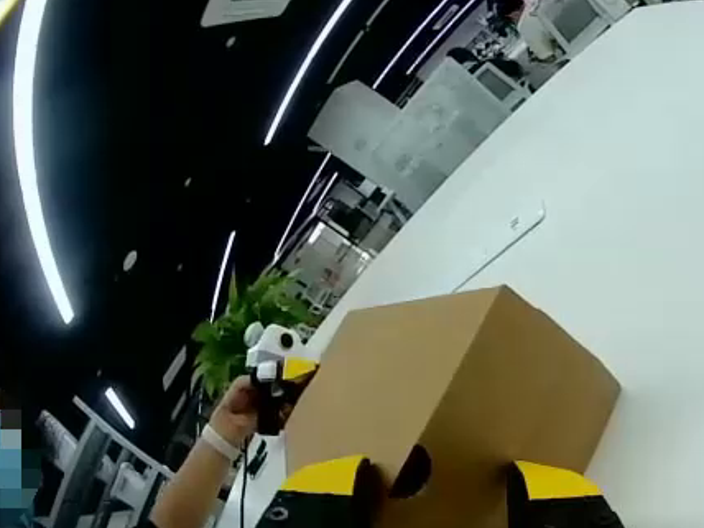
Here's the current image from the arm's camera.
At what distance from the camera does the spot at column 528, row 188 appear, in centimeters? Approx. 38.5 cm
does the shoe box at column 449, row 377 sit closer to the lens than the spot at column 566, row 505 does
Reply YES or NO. NO
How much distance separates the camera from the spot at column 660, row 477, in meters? Approx. 0.076 m
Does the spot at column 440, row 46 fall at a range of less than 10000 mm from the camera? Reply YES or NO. YES
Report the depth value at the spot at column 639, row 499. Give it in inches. Approx. 3.1 in
